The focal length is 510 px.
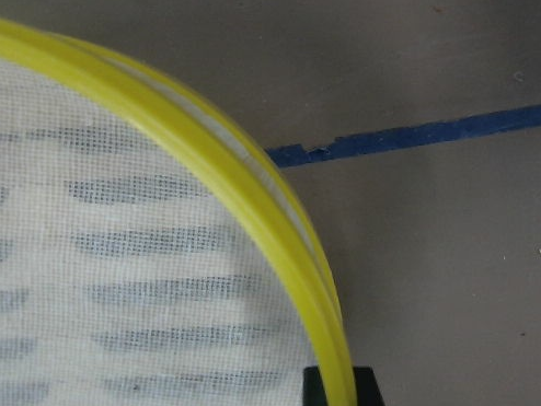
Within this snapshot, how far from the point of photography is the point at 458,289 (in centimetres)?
24.9

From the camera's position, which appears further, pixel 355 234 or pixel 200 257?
pixel 355 234

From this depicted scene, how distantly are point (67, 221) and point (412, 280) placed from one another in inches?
6.45

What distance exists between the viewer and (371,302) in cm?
25.1

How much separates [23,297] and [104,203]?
0.042m

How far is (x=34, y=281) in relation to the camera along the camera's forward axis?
16.2 cm

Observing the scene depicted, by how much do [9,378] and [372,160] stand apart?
171 mm

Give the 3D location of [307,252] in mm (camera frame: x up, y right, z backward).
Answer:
(-12, 9, -124)

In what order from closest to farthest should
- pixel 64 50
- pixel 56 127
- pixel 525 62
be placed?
pixel 64 50
pixel 56 127
pixel 525 62

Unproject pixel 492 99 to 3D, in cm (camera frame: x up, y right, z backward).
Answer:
(4.9, 10.4, -23.5)

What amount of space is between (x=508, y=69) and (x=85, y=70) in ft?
0.646

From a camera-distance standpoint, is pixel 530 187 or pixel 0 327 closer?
pixel 0 327

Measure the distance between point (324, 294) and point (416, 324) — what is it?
0.146 m

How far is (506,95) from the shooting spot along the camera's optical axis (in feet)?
0.769

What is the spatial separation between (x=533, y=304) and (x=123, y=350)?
19.8cm

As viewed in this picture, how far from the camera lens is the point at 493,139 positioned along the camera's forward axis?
238mm

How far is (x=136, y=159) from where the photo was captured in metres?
0.150

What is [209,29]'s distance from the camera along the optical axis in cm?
23.5

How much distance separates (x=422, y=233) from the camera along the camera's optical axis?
0.245m

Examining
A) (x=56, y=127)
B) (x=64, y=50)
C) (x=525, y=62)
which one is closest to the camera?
(x=64, y=50)

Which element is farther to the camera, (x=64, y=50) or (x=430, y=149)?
(x=430, y=149)

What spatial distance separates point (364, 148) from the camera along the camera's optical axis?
0.240 metres

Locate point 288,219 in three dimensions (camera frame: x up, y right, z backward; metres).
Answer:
(-0.004, 0.004, -0.125)
